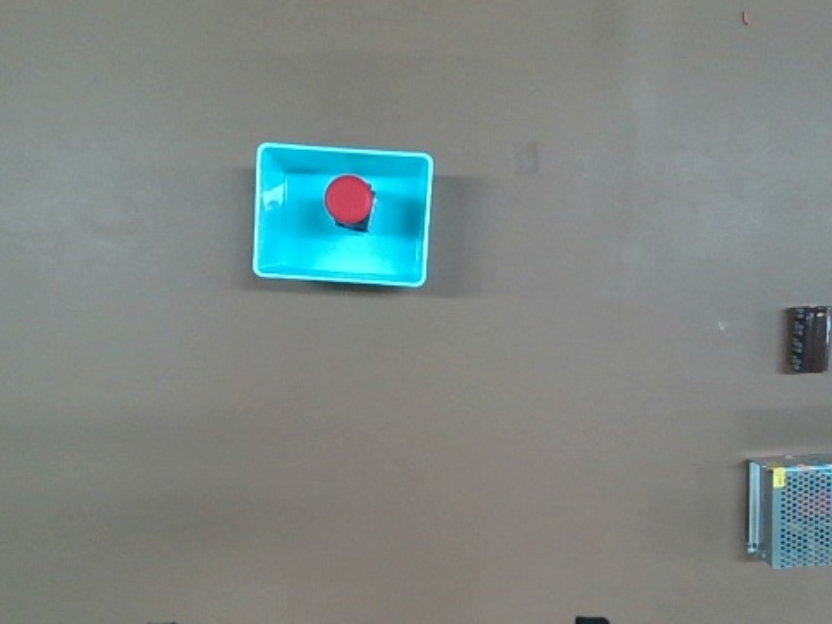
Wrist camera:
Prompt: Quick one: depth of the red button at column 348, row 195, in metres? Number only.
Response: 0.532

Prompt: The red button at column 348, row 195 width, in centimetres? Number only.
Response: 4.0

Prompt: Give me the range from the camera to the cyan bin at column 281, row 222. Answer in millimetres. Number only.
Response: 603

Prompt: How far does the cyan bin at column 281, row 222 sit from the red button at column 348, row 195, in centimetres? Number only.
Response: 9.9

